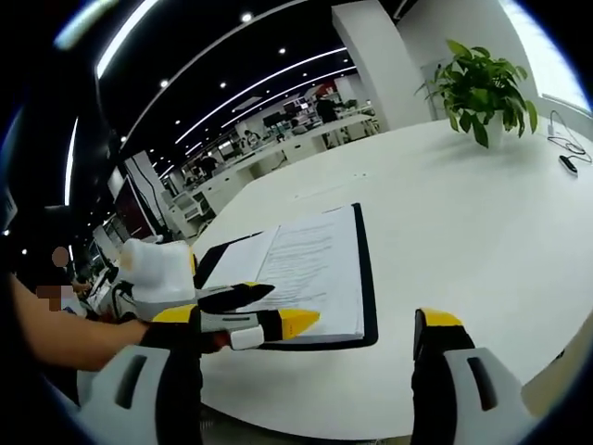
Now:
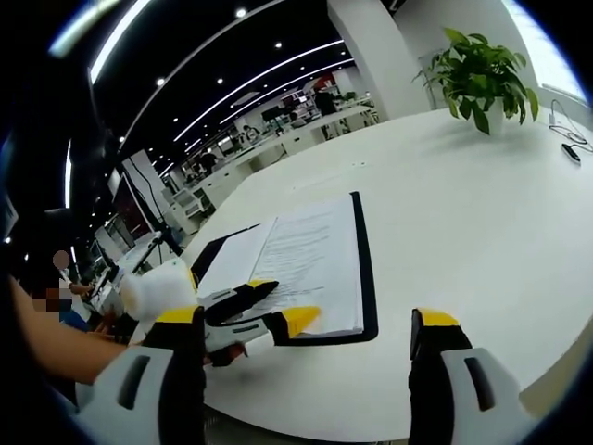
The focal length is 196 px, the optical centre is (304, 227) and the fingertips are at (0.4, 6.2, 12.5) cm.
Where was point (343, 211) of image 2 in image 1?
[345, 222]
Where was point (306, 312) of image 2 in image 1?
[303, 314]
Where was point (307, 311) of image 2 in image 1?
[305, 313]
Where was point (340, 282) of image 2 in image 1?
[342, 289]
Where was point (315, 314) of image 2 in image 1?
[315, 318]
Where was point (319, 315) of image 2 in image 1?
[320, 320]
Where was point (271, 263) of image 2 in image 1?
[273, 270]
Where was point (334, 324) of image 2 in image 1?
[335, 328]
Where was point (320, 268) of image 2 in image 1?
[323, 276]
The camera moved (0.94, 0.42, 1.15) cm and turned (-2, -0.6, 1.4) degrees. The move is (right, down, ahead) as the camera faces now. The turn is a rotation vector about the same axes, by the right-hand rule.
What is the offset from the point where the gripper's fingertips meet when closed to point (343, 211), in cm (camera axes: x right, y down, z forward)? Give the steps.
In image 1: (345, 222)
Lens distortion: small
Corrected for the turn = (345, 222) rotated by (2, 0.6, -1.4) degrees = (347, 214)
Shift in x = 347 - 343 = 4 px, too small to triangulate
Estimated depth ≈ 36.6 cm
Right of the camera = (x - centre x) * depth / focal length = (343 - 304) * 36.6 / 196 = 7.3 cm
Down from the camera = (y - centre y) * depth / focal length = (211 - 227) * 36.6 / 196 = -3.0 cm
From the fingertips = (right, down, depth) - fingertips = (7.3, -3.0, 36.6) - (0.4, 6.2, 12.5) = (6.9, -9.2, 24.1) cm
Would closing now pinch that exact spot? no
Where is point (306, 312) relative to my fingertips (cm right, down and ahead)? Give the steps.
In image 1: (303, 314)
Lens distortion: small
Corrected for the turn = (303, 314) rotated by (2, 0.6, -1.4) degrees = (307, 306)
Shift in y = 306 - 312 = -6 px, too small to triangulate
Estimated depth ≈ 20.0 cm
Right of the camera ≈ 0.2 cm
Down from the camera ≈ 9.4 cm
From the fingertips = (right, down, depth) - fingertips = (0.2, 9.4, 20.0) - (0.4, 6.2, 12.5) = (-0.2, 3.2, 7.5) cm
Would closing now pinch that exact spot? no
